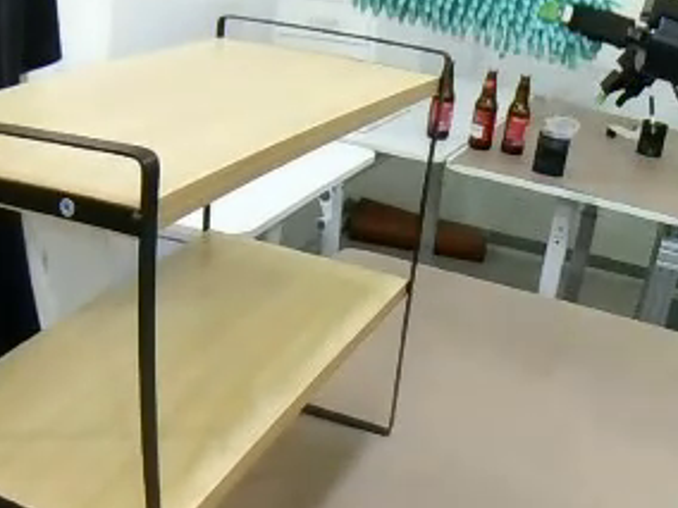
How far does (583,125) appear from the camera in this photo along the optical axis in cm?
262.9

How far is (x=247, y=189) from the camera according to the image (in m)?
1.422

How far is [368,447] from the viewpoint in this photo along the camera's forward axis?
791 mm

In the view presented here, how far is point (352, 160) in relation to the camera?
1.691m

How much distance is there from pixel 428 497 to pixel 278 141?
0.401 m

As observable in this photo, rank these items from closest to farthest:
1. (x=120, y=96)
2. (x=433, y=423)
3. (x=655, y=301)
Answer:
(x=120, y=96) < (x=433, y=423) < (x=655, y=301)

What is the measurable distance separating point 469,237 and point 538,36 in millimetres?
3042

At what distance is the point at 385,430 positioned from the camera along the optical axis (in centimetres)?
81.7

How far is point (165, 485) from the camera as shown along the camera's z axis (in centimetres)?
46.2

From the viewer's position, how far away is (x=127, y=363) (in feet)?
1.901

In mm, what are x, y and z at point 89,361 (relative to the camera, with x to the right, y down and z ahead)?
(-172, 69, 578)

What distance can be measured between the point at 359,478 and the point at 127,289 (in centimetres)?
25.9

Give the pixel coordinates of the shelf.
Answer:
[170,141]

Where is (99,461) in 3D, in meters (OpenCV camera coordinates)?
(-0.140, 0.114, 0.477)

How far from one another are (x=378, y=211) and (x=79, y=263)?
2561 millimetres

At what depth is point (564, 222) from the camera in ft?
6.794

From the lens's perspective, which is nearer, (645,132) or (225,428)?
(225,428)

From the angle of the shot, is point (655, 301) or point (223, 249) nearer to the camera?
point (223, 249)
